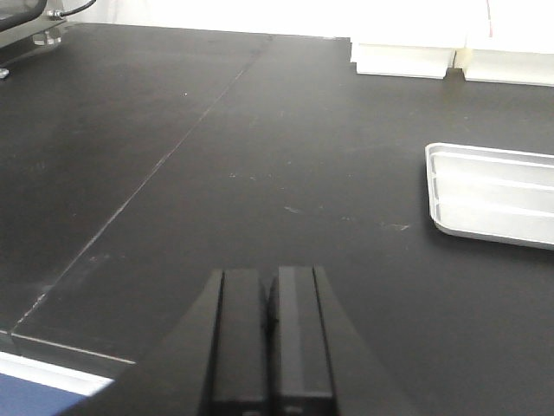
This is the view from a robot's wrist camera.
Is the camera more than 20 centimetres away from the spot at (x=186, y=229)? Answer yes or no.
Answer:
Yes.
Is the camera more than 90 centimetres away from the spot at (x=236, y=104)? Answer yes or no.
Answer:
No.
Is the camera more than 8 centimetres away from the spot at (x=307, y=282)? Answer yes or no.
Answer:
Yes.
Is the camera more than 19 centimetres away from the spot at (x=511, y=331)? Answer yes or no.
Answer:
Yes.
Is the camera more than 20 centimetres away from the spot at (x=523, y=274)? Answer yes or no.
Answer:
Yes.
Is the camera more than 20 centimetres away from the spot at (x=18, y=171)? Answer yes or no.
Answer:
Yes.
